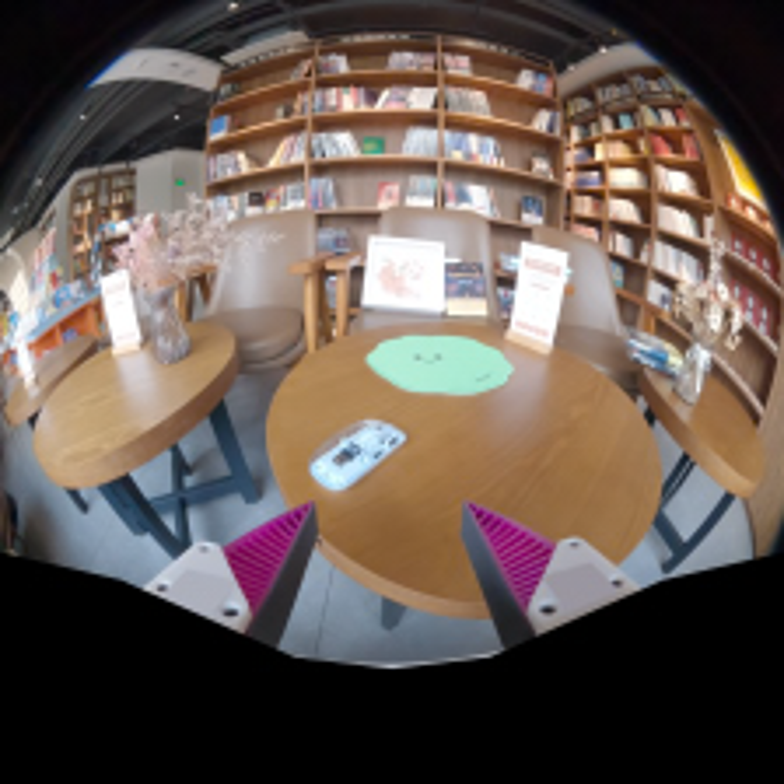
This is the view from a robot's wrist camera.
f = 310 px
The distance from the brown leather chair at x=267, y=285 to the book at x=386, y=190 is 132.7 cm.
